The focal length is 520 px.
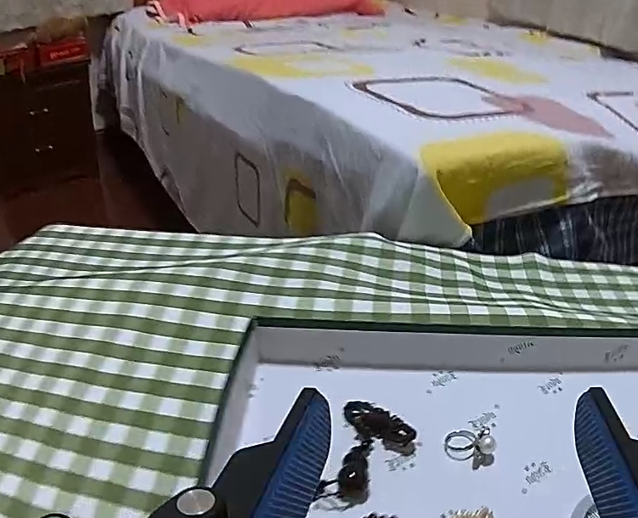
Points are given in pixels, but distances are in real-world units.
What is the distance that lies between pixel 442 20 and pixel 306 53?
3.973 ft

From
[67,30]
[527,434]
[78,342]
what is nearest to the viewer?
[527,434]

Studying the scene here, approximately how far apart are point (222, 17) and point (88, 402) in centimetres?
179.7

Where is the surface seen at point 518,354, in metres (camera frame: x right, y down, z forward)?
(0.132, 0.065, 0.329)

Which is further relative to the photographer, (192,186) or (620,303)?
(192,186)

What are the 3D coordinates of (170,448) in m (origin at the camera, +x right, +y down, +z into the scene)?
(-0.093, 0.109, 0.289)

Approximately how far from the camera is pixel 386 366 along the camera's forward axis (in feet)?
1.124

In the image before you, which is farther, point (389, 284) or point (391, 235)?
point (391, 235)

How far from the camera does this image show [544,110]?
2.409ft

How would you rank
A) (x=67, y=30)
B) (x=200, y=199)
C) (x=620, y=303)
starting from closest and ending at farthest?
(x=620, y=303)
(x=200, y=199)
(x=67, y=30)

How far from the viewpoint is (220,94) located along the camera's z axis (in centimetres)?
92.8

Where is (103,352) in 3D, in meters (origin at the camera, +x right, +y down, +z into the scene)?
(-0.163, 0.066, 0.361)

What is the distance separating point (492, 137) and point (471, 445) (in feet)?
1.334

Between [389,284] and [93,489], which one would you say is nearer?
[93,489]

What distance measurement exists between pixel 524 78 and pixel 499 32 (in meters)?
0.966

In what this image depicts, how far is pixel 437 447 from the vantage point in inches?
11.12

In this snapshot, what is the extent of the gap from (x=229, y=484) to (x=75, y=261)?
1.606 feet

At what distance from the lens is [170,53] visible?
1282 mm

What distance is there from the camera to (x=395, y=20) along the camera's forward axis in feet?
6.243

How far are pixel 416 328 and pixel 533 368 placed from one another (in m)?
0.088

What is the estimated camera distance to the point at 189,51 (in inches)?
45.88

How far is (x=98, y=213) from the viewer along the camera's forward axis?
173.2cm

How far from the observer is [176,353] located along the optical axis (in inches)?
14.27
